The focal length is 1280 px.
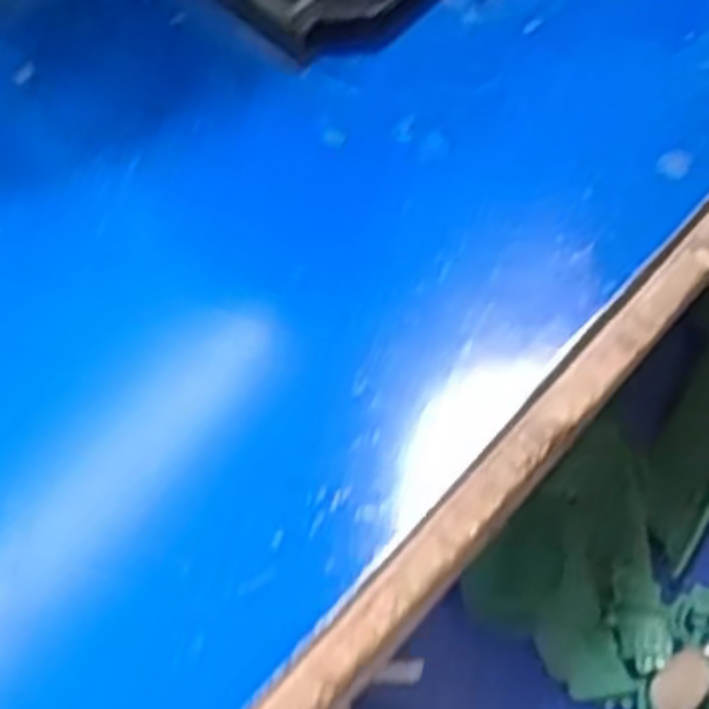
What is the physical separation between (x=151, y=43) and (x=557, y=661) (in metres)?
0.226

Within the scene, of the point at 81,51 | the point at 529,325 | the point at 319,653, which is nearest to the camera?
the point at 319,653

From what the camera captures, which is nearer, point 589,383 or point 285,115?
point 589,383

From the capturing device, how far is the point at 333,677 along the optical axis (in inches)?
10.94

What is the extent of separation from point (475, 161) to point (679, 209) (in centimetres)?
5.3

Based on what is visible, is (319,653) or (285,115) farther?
(285,115)

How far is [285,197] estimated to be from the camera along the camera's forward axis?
1.083 feet

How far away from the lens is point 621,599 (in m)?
0.414

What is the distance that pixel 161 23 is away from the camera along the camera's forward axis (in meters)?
0.355

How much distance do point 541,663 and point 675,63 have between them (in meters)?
0.192

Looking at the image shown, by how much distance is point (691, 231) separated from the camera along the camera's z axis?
0.316 metres

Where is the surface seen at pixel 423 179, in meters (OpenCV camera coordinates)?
(0.018, -0.045, 0.330)

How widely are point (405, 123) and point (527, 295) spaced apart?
5.8 centimetres

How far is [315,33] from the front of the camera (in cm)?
33.8

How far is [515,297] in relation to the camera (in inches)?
12.41

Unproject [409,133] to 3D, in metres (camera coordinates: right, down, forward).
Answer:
(0.014, -0.058, 0.333)

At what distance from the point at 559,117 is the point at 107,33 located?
0.419ft

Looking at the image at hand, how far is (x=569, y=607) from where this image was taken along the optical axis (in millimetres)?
411

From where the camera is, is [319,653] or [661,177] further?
[661,177]

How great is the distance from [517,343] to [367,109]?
75 mm

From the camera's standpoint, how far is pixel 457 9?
1.142ft

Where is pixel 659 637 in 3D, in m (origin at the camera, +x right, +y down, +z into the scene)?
(0.098, 0.091, 0.410)

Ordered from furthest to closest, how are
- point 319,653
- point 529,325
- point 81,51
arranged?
point 81,51 → point 529,325 → point 319,653
